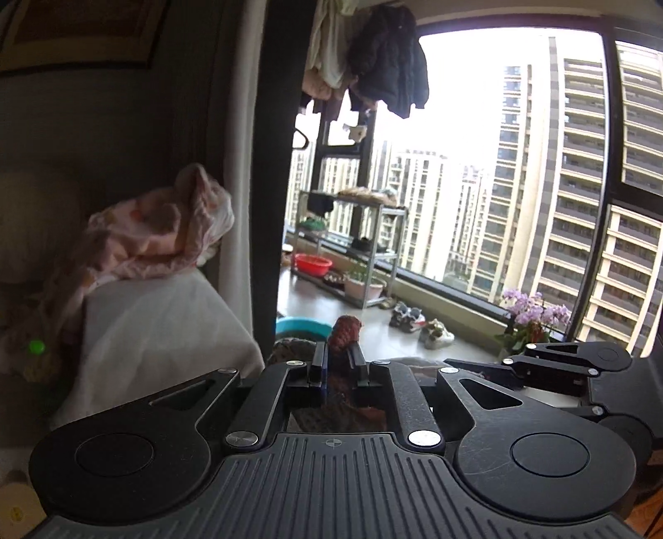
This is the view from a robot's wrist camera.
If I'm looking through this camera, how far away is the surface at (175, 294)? 469 mm, roughly.
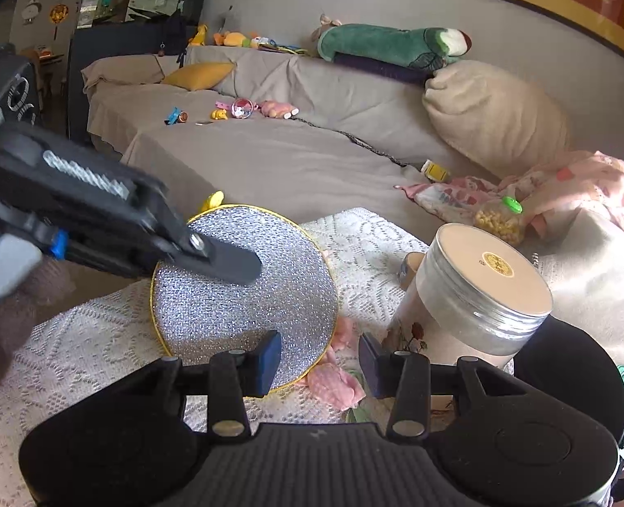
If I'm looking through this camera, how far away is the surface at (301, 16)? 1196 mm, roughly.
